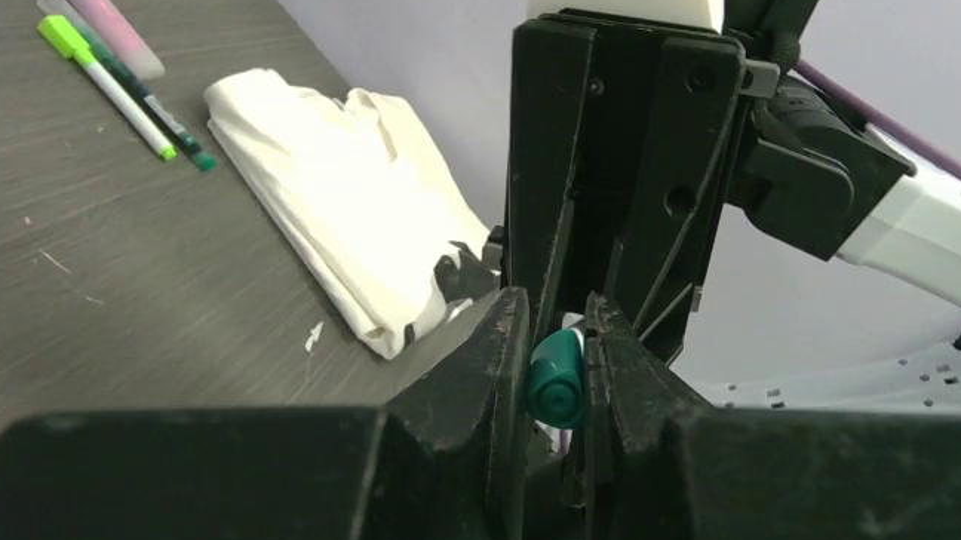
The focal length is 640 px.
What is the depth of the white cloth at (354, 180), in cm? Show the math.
Physical size ≈ 23.6 cm
Edges: (278, 74), (450, 315)
Apparent size = √((450 − 278)² + (315 − 74)²) = 296 px
Depth = focal length × physical size / apparent size = 640 × 23.6 / 296 = 51.0 cm
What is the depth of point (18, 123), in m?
0.343
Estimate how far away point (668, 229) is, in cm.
17.0
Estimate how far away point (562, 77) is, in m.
0.174
